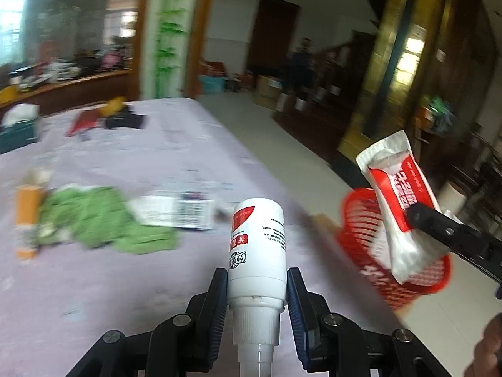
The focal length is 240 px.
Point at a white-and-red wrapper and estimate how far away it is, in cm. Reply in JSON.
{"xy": [388, 165], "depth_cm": 15.5}
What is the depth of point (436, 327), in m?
1.03
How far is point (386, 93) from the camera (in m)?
1.49
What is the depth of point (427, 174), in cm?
230.4
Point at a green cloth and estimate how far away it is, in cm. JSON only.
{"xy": [93, 217], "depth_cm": 19.6}
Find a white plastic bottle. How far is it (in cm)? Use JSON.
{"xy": [258, 267], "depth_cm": 10.7}
